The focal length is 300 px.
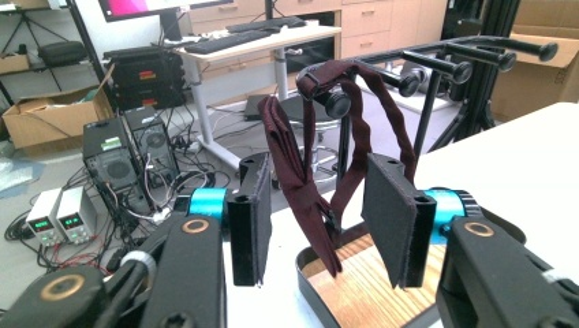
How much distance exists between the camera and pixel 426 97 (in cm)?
25.5

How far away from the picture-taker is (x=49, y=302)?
45mm

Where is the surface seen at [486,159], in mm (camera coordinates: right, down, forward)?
(289, -7, 432)

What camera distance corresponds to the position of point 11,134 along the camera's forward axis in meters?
1.800

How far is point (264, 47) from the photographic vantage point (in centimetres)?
132.3

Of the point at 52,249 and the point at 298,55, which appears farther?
the point at 298,55

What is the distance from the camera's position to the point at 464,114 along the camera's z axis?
1377 millimetres

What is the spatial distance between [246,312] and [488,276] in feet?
0.782

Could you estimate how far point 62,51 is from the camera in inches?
81.34

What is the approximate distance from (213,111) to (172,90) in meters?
0.391

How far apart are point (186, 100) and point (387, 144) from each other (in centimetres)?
170.2

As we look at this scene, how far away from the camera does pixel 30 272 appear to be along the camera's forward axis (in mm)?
1157

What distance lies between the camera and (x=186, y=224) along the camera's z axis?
2.65 inches

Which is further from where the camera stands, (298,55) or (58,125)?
(298,55)

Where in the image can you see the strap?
(297,164)

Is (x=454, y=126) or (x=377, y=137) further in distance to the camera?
(x=377, y=137)

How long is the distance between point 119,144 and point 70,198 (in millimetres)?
365

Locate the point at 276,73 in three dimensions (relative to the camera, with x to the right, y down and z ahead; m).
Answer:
(-0.083, -0.571, 1.861)
